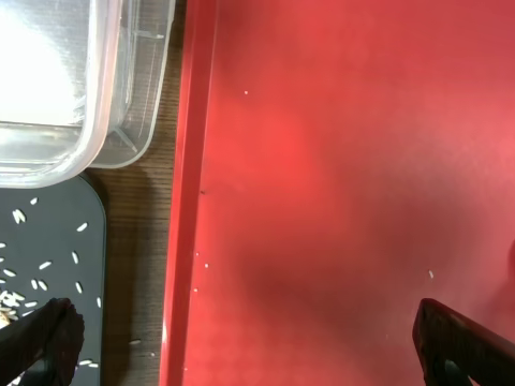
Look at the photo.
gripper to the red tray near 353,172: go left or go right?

right

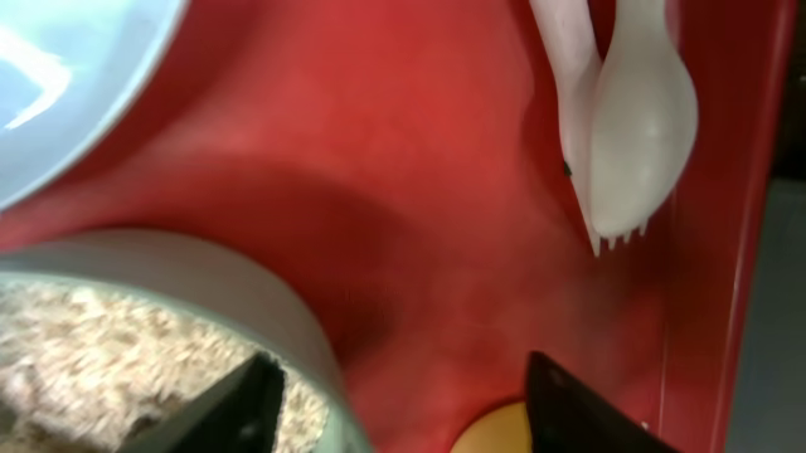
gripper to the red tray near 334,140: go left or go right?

left

